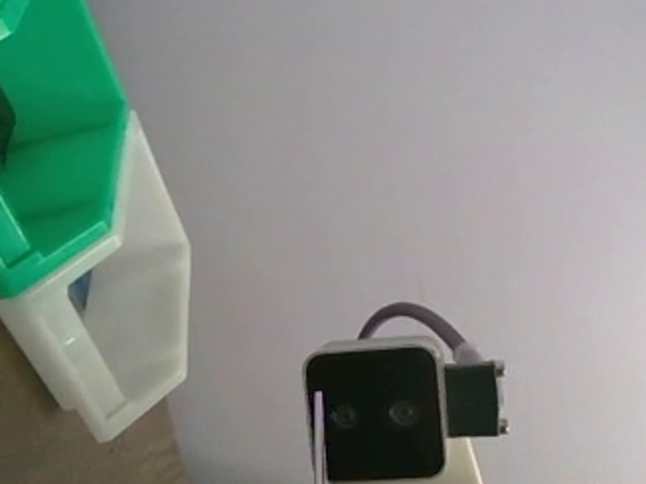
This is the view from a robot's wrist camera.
> Compared to the surface at <429, 344>, how much farther from the lens is the surface at <307, 481>, in metres?
0.506m
> Hey, which is nearer the camera, the surface at <587, 243> or the surface at <91, 133>?
The surface at <91, 133>
> Tell me which of the surface at <20, 230> and the surface at <469, 2> is more distant from the lens.
The surface at <469, 2>
